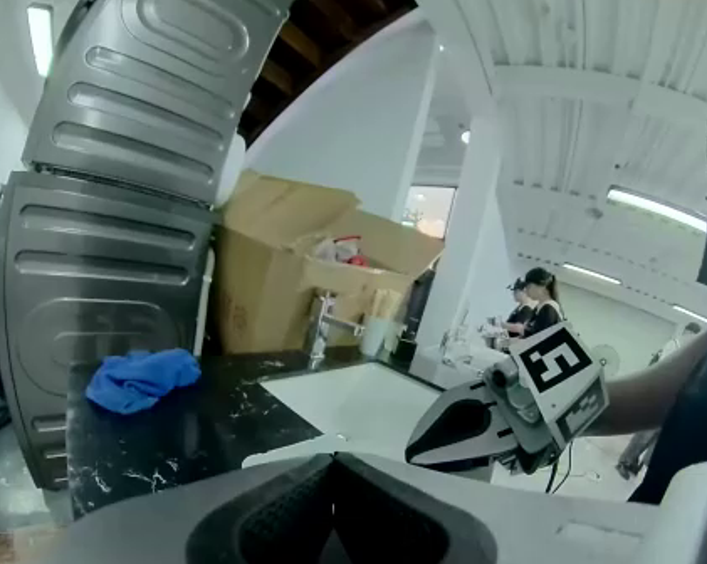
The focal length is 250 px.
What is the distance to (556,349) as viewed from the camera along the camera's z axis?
0.190 m

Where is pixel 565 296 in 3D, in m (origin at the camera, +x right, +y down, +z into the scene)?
(4.367, 0.147, 4.478)

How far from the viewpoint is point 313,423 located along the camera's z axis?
12.49 inches

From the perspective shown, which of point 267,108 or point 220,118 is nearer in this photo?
point 220,118

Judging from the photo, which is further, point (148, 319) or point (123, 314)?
point (148, 319)

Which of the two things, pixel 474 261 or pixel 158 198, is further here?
pixel 474 261

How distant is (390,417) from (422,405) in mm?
123

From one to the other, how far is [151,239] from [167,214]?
0.071 m

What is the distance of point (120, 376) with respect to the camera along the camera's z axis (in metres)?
0.218

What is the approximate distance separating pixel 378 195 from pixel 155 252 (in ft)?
3.513

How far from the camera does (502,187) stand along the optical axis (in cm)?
316.5

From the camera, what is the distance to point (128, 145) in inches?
16.45

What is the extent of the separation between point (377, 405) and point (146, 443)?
0.374m

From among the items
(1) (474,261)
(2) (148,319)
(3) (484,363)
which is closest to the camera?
(2) (148,319)

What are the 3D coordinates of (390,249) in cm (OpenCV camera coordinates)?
(15.9, -14.2, 109.9)

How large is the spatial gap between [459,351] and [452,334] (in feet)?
0.419

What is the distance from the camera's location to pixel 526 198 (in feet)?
10.595

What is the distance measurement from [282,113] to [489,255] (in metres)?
3.592

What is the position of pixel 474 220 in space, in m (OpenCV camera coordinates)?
(0.908, -0.478, 1.849)

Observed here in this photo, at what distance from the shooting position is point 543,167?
2.504 meters

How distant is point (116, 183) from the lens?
0.419m

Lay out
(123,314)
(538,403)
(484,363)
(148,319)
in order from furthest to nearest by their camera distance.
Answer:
(484,363), (148,319), (123,314), (538,403)

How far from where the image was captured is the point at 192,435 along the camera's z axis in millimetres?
214
